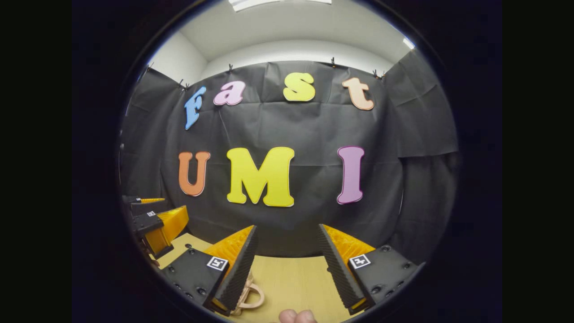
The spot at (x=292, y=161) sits 28.8 in from the camera.
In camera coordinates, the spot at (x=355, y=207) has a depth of 28.1 in.
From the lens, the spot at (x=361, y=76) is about 28.0 in away.
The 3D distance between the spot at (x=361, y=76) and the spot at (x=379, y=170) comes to 29.8 in.
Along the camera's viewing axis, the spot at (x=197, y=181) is 32.6 in out.
